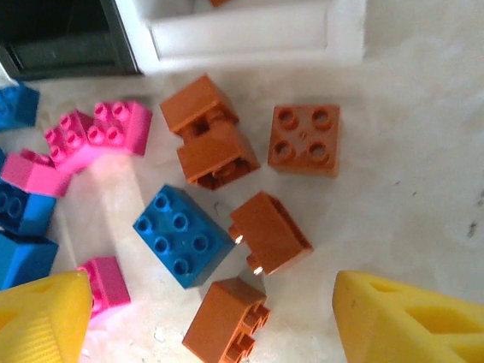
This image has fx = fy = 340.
- On which side, left or right, of the fingers is the blue brick at <188, 242>? Tell me briefly.
- Left, as far as I can tell.
- Looking at the image, how far left or right of the fingertips is the pink brick at <120, 129>? Measure in mm. Answer in a sentence.
- It comes to 55 millimeters to the left.
- Is the orange brick at <304, 144> within a radius of 150 millimeters around the gripper fingertips? (yes/no)
- Yes.
- Along the direction of approach, how far does the pink brick at <120, 129> lie ahead of the tips? Measure in mm. Tell me briefly.
- Around 125 millimeters forward.
- How far to go forward till I'm level with the blue brick at <188, 242>? Measure in mm. Tell me briefly.
- About 69 millimeters.
